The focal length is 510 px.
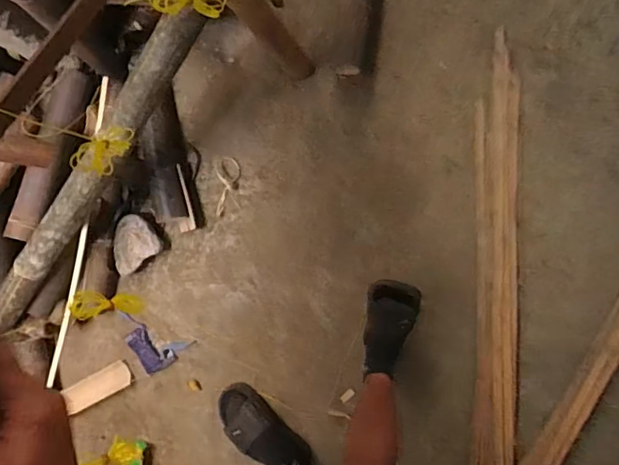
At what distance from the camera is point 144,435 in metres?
1.289

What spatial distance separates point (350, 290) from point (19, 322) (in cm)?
78.9

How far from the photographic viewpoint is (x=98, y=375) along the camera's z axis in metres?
1.277

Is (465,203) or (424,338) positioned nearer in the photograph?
(465,203)

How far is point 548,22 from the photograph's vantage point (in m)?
1.118

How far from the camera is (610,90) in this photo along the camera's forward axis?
3.657 feet

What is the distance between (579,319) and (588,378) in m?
0.140

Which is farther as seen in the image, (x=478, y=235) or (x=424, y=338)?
(x=424, y=338)

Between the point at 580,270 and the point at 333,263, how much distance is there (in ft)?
1.904

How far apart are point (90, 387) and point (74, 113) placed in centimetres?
66.7

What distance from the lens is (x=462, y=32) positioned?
118.8 cm

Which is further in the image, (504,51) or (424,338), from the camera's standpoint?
(424,338)

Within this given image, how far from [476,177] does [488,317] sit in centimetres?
32.1

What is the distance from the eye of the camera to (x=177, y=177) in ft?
3.925

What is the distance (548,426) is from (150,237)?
1.024m

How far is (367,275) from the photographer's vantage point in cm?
123.1

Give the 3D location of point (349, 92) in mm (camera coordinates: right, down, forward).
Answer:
(93, -328, 1200)

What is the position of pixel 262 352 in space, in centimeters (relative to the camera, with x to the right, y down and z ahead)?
(-11.4, 29.4, 125.6)

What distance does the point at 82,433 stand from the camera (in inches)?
50.49

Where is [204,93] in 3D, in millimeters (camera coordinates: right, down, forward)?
(-254, -336, 1234)

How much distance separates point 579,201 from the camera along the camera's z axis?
1141mm
